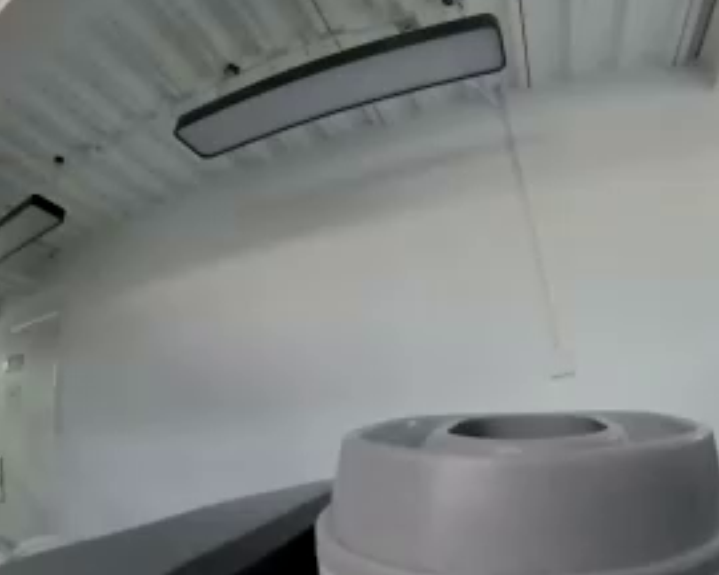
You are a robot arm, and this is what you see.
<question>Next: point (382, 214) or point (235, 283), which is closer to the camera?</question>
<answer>point (382, 214)</answer>
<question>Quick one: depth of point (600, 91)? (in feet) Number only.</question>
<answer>4.4</answer>
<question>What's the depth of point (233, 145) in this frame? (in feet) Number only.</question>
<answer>4.6</answer>
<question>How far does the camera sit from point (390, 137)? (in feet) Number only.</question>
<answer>5.6</answer>
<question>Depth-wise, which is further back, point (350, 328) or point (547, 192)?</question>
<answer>point (350, 328)</answer>
